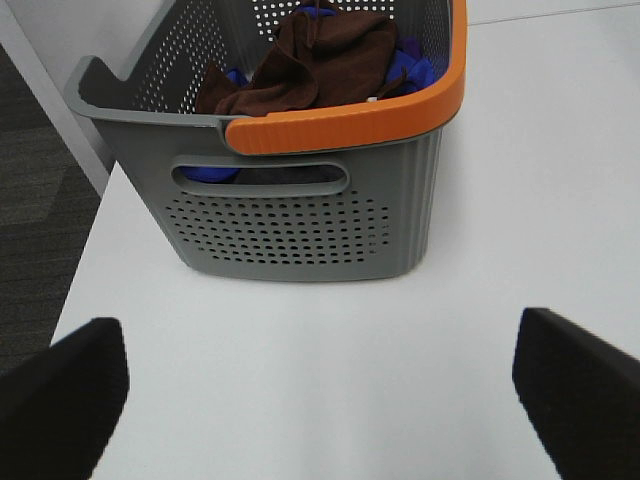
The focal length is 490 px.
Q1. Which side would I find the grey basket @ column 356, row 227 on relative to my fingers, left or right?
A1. Right, as far as I can tell.

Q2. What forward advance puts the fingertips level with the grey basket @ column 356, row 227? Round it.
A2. 24cm in the pointing direction.

